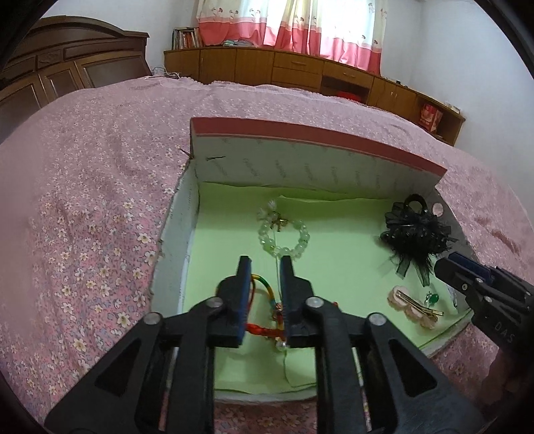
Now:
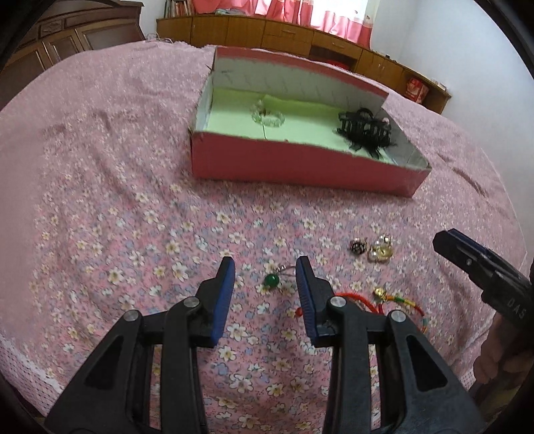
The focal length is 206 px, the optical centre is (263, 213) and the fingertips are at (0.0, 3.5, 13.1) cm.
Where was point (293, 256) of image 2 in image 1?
out of view
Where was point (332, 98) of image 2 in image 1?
[375, 185]
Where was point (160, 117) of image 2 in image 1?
[122, 242]
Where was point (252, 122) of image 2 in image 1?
[260, 248]
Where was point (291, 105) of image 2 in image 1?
[319, 205]
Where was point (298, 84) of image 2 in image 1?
[327, 172]
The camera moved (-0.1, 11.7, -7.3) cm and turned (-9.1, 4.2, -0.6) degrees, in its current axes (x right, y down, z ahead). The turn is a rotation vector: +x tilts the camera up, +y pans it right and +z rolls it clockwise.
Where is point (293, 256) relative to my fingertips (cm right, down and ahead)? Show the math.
Match in image 1: out of view, so can't triangulate
Depth by eye ~ 14.3 cm
Right of the camera = (x - centre x) * depth / focal length = (293 - 263) * 14.3 / 206 = 2.1 cm
Down from the camera = (y - centre y) * depth / focal length = (256 - 213) * 14.3 / 206 = 3.0 cm
Offset = (right, down, depth) - fingertips = (2.1, 3.0, 14.3) - (0.0, 3.5, 13.1) = (2.1, -0.5, 1.2) cm
Is that point where the fingertips would close? maybe
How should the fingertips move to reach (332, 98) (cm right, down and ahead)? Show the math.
Match in image 1: (375, 185)
Lens distortion: too large to triangulate
Depth by eye ~ 26.4 cm
Right of the camera ~ 10.4 cm
Down from the camera ~ -17.4 cm
Offset = (right, down, depth) - fingertips = (10.4, -17.4, 26.4) - (0.0, 3.5, 13.1) = (10.4, -20.9, 13.3) cm
Is that point where the fingertips would close? no
